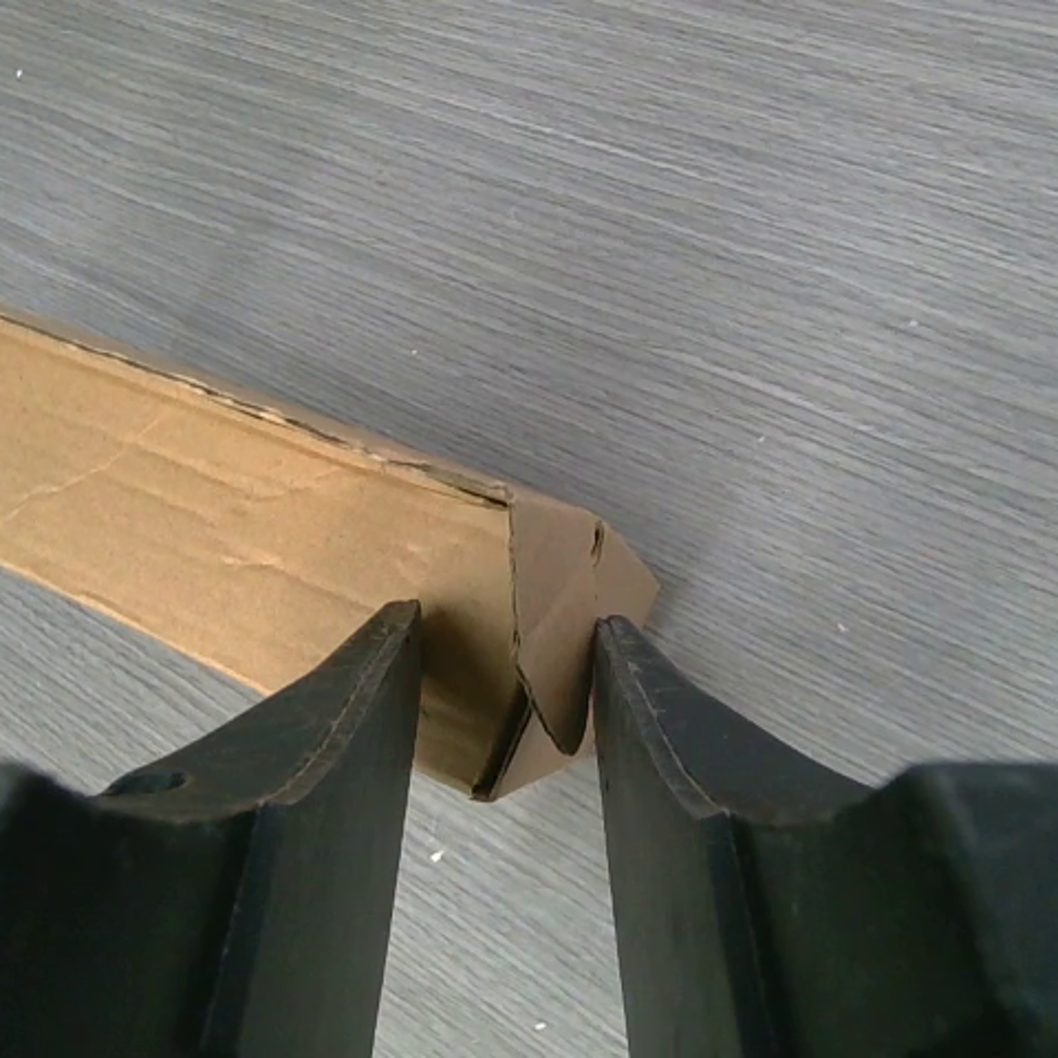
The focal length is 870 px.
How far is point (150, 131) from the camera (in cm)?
31.0
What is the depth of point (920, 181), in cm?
23.1
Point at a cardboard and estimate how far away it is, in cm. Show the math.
Position in the image: (230, 523)
Edges: (152, 636), (264, 402)
Apparent span = sqrt((264 - 152)^2 + (636 - 402)^2) = 259 px
Actual span ≈ 4.9 cm
Depth = focal length * actual span / apparent span = 870 * 4.9 / 259 = 16.5 cm
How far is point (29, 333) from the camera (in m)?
0.183
